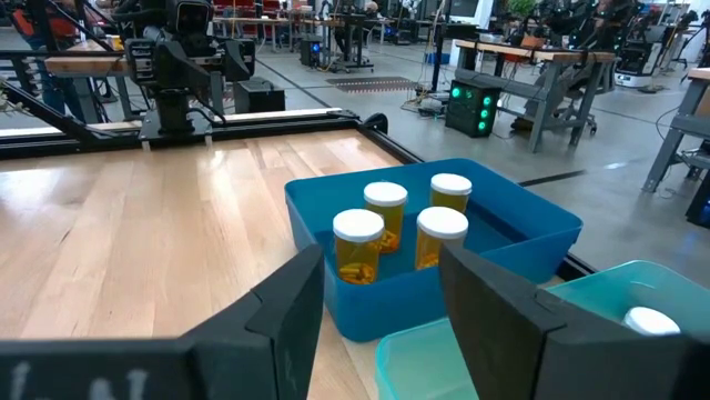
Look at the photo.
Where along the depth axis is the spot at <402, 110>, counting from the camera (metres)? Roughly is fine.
3.65
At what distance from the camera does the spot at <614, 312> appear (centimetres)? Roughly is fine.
31
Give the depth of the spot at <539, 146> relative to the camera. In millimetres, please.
2927
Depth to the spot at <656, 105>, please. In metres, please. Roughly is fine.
4.02
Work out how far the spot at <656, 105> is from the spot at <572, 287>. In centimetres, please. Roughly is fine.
508
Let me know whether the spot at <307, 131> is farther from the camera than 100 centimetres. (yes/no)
no
